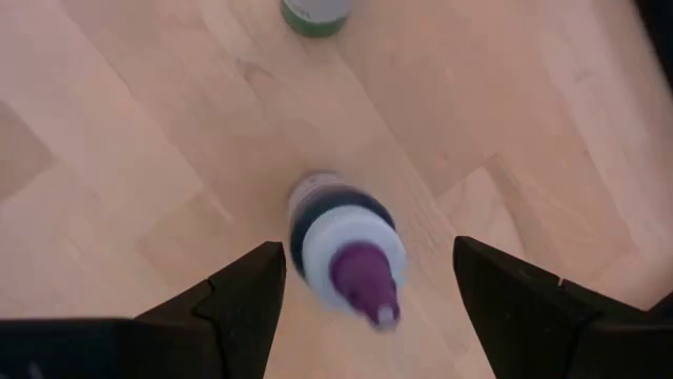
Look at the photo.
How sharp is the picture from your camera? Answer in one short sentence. The picture is soft and somewhat blurry.
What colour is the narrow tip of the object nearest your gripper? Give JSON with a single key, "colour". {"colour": "purple"}
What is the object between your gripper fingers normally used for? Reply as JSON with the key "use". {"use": "holding and dispensing a liquid"}
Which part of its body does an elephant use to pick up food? Its trunk
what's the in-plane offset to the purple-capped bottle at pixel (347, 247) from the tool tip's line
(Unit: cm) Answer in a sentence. Centering the claw on the purple-capped bottle at pixel (347, 247) means moving it 0.8 centimeters left and 0.7 centimeters up.
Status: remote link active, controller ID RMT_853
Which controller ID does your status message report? RMT_853
